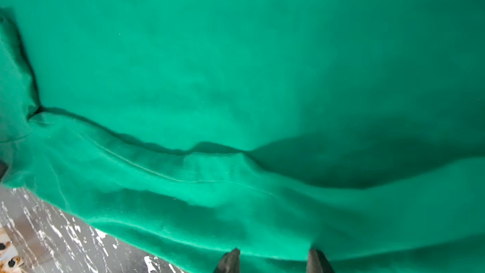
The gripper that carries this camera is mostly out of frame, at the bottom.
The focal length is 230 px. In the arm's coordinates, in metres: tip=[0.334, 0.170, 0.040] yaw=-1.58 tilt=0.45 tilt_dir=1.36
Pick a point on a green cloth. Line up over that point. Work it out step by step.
Green cloth: at (346, 88)
Where the gripper would land: (293, 230)
Gap right in the image ≈ 0.017 m
Gap up in the image ≈ 0.065 m
Image right, in the arm's axes = (cos(yaw), sin(yaw)) = (cos(-1.58), sin(-1.58)) = (-0.009, -1.000)
Image up, in the arm's axes = (-sin(yaw), cos(yaw)) = (1.000, -0.009)
Move = gap right × image right + gap up × image up = 0.017 × (-0.009, -1.000) + 0.065 × (1.000, -0.009) = (0.065, -0.018) m
Target = tip + move = (0.334, 0.170) + (0.065, -0.018) = (0.399, 0.152) m
Length of the move = √(0.065² + (-0.018)²) = 0.067 m
Lined up already (within 0.02 m)? 0.067 ≥ 0.02, so no
